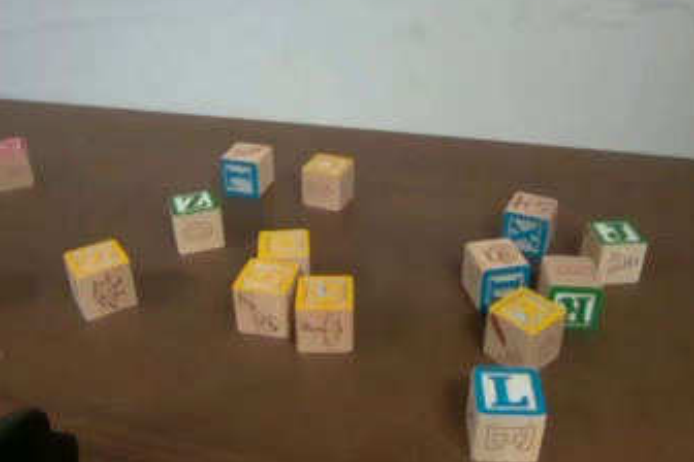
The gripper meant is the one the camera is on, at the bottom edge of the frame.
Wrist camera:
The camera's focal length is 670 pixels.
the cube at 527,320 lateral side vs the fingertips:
Right
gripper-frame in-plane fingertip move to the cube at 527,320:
Right by 7 centimeters, then down by 13 centimeters
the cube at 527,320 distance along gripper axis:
22 centimeters
